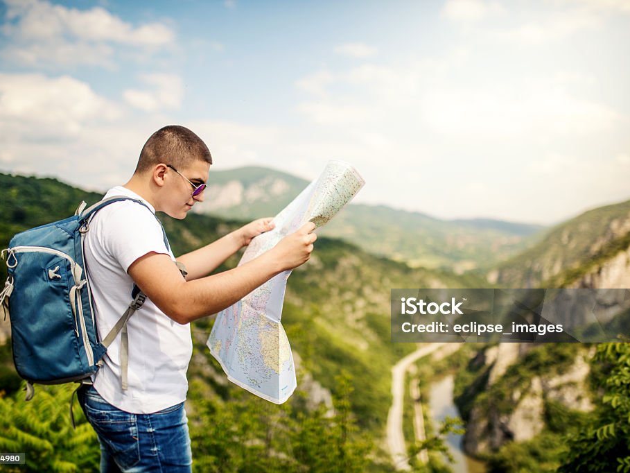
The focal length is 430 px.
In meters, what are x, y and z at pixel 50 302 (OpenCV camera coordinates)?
(-1.03, 0.26, 1.71)

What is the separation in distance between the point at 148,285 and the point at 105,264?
27 centimetres

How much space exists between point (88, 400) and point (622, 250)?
2742 inches

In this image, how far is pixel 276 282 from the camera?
6.92 ft

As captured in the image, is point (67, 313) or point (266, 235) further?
point (266, 235)

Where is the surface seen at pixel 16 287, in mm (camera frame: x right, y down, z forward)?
(-1174, 200, 1718)

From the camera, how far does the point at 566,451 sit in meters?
4.89

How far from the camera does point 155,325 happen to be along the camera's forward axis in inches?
70.5

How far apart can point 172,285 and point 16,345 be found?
0.82 m

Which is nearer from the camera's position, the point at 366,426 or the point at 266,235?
the point at 266,235

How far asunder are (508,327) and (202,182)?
59.5m

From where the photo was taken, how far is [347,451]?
5.95 m

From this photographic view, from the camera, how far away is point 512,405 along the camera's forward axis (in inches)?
1918

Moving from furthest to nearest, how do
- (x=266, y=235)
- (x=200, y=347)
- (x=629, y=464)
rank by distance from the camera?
1. (x=200, y=347)
2. (x=629, y=464)
3. (x=266, y=235)

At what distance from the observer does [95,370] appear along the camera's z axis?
69.1 inches

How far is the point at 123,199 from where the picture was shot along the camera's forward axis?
1.69 m

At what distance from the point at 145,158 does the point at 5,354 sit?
481 inches

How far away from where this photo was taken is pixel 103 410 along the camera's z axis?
1773 mm

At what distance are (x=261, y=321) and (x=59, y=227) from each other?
39.1 inches

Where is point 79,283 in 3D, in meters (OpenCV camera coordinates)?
(-0.92, 0.18, 1.70)

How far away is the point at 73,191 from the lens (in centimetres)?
4599

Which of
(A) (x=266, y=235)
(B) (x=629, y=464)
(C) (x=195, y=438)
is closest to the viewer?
(A) (x=266, y=235)

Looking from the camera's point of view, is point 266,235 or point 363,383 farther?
point 363,383
